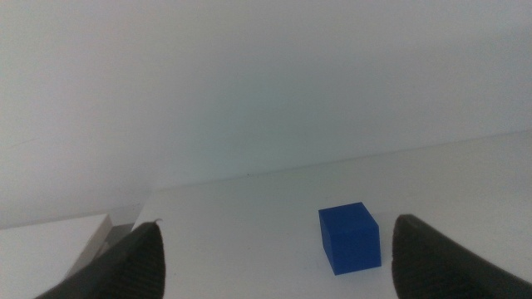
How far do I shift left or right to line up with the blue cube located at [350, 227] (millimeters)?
Right: 81 millimeters.
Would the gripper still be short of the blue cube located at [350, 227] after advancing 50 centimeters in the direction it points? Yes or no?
No.
